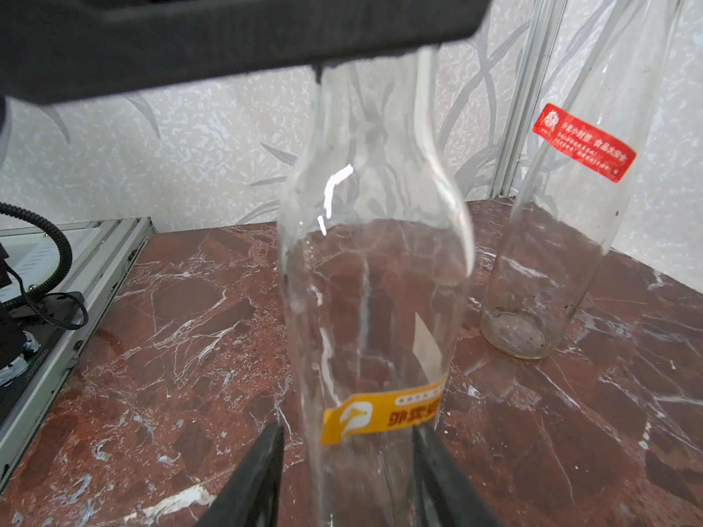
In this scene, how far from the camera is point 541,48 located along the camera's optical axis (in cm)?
54.6

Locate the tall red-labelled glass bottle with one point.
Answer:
(549, 274)

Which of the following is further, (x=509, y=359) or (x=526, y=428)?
(x=509, y=359)

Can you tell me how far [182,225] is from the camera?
550 mm

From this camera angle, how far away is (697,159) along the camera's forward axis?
0.393m

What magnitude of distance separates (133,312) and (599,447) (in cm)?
45.0

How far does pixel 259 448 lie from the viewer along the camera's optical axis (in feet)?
0.262

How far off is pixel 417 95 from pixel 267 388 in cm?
24.8

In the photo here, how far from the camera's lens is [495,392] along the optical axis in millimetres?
258

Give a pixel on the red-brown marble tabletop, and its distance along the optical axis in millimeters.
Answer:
[190, 319], 322 millimeters

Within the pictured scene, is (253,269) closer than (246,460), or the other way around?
(246,460)

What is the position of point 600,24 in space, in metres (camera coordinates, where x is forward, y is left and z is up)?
(0.474, -0.390, 0.349)

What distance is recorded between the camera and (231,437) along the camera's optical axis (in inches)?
8.72

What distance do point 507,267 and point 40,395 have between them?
0.420m

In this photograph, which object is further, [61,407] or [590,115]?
[61,407]

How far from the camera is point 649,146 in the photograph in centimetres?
43.6

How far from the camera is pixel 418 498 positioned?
8.8 cm

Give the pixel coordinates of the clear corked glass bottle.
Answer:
(371, 255)

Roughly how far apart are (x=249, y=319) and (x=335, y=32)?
0.309 m

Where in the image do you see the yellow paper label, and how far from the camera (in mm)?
(371, 417), 92 mm

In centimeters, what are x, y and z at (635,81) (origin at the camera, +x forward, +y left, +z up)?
(18.5, -17.3, 10.4)
